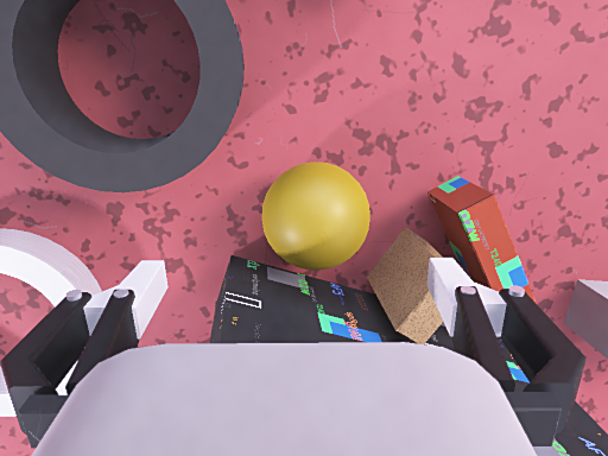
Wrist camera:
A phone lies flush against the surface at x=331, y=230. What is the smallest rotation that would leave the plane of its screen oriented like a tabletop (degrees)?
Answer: 9
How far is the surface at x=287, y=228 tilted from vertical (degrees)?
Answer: 54
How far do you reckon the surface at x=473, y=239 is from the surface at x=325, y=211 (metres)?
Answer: 0.080
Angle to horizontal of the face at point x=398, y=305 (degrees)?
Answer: 90
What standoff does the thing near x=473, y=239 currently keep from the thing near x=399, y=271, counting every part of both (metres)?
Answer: 0.012
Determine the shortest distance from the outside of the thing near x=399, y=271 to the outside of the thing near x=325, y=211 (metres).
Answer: 0.029
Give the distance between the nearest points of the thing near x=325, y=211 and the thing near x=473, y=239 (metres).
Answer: 0.042
